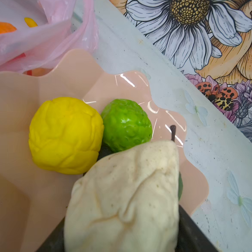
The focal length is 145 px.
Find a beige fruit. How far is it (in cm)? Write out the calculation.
Pixel: (125, 184)
Edge pixels: (71, 196), (177, 196)
Span in pixels = 177 - 71 = 106 px
Physical span ≈ 5.6 cm
Distance from the camera = focal length × physical span / span in pixels = 145 × 5.6 / 106 = 7.7 cm
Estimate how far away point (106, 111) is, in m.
0.178
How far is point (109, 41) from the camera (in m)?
0.347
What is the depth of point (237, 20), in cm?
37.4
